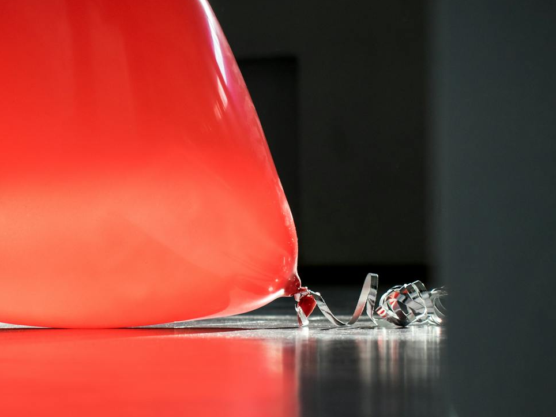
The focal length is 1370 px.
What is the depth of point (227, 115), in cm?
86.9
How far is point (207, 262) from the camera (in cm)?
85.9
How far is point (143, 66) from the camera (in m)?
0.854
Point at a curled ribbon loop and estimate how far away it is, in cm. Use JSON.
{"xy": [380, 310], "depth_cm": 93.2}
